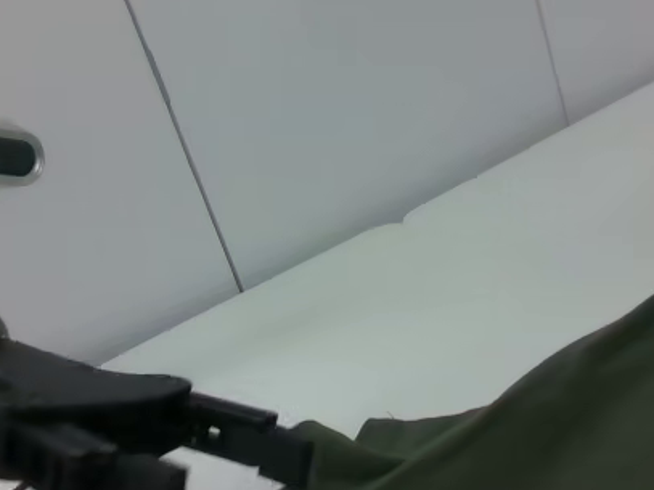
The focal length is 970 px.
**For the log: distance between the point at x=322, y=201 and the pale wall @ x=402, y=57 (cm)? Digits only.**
15.5

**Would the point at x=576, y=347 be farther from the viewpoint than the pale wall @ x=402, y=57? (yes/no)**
No

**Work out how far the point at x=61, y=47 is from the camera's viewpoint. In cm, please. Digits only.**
79.2

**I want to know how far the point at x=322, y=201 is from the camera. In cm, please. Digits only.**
91.9

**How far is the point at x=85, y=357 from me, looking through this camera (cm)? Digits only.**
85.3

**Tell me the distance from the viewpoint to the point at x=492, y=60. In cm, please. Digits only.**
96.0

